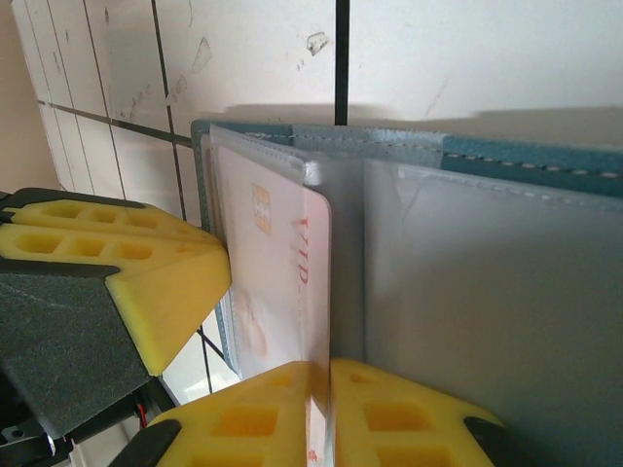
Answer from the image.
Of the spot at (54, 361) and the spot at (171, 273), the spot at (54, 361) is higher.
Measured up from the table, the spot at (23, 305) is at six centimetres.
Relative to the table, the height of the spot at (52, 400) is six centimetres.
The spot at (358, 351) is zero centimetres above the table.
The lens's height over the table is six centimetres.
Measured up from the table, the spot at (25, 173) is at two centimetres.
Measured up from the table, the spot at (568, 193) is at zero centimetres.
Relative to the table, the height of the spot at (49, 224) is five centimetres.
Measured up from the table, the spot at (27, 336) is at six centimetres.
